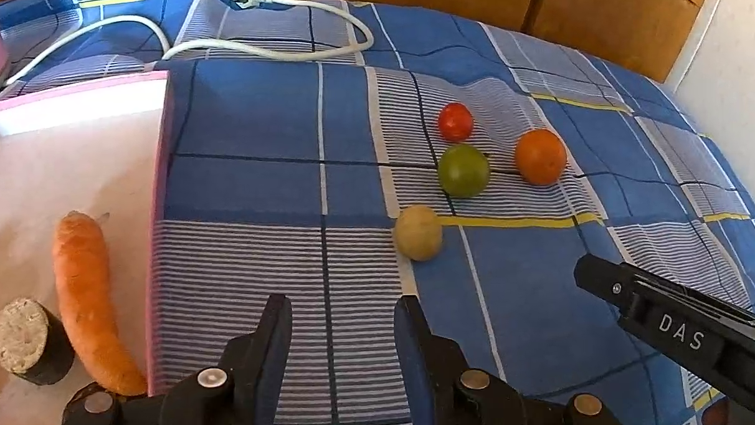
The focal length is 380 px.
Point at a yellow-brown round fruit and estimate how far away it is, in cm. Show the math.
Position in the image: (418, 224)
Edges: (417, 204), (417, 260)
Apparent span = 260 - 204 = 56 px
Actual span ≈ 2.8 cm
Distance = focal length × actual span / apparent span = 380 × 2.8 / 56 = 19.0 cm
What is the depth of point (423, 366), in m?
0.08
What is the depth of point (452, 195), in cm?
22.9
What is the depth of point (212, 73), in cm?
26.3
